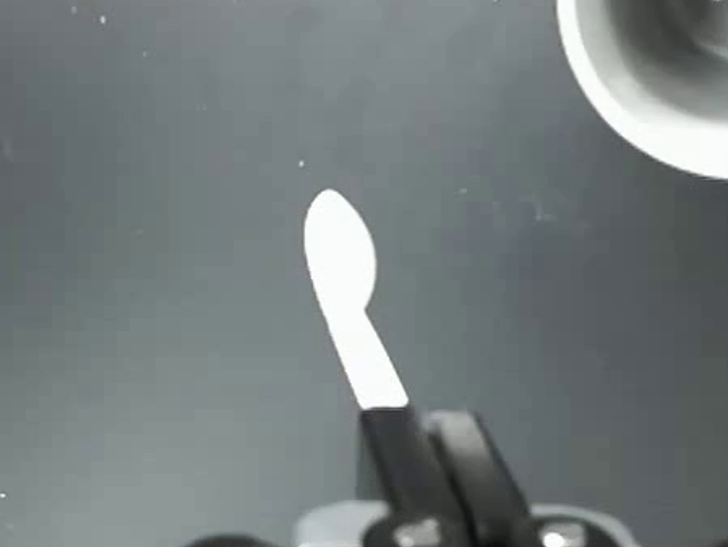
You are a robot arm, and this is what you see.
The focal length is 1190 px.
[request] the camera and the spot at pixel (414, 357) less than 0.8 m apart? Reply YES or NO.
[reply] YES.
[request] What's farther from the viewpoint: the spot at pixel (667, 516) or the spot at pixel (430, 525)?
[reply] When the spot at pixel (667, 516) and the spot at pixel (430, 525) are compared by camera distance, the farther is the spot at pixel (667, 516).
[request] what is distance of the spot at pixel (77, 340) to the camera
[reply] The depth of the spot at pixel (77, 340) is 0.497 m.
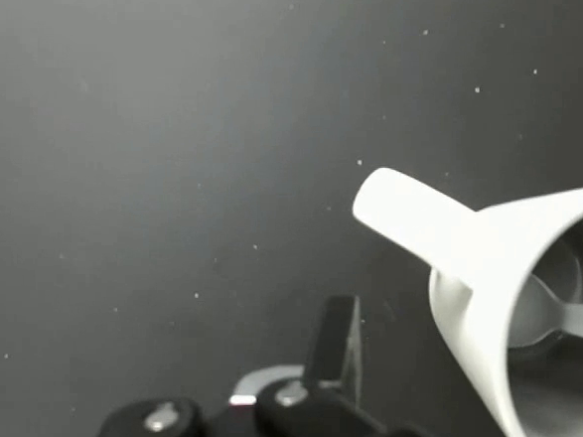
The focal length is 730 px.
[request] the camera and the spot at pixel (250, 56) less than 0.42 m apart? Reply YES or NO.
[reply] YES.
[request] what is distance of the spot at pixel (130, 389) to the camera
[reply] The depth of the spot at pixel (130, 389) is 0.298 m.
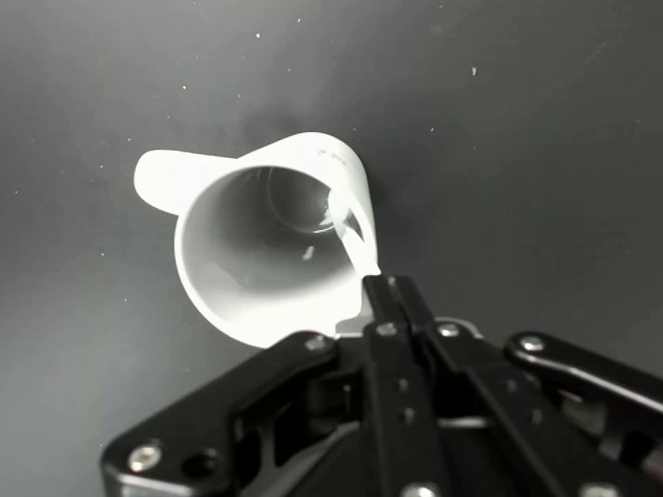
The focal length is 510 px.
[request] the camera and the spot at pixel (525, 247) less than 0.24 m apart? Reply YES or NO.
[reply] NO.
[request] what is distance of the spot at pixel (316, 70) to the camera
[reply] The depth of the spot at pixel (316, 70) is 0.305 m.
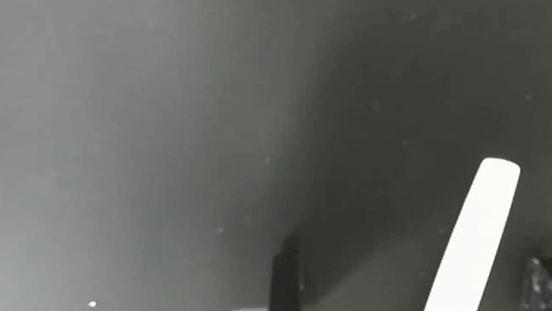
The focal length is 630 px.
[request] the camera and the spoon near (458, 295) less than 0.07 m apart? Reply YES or NO.
[reply] NO.
[request] what is distance of the spot at pixel (496, 27) to the camera
[reply] The depth of the spot at pixel (496, 27) is 0.148 m.
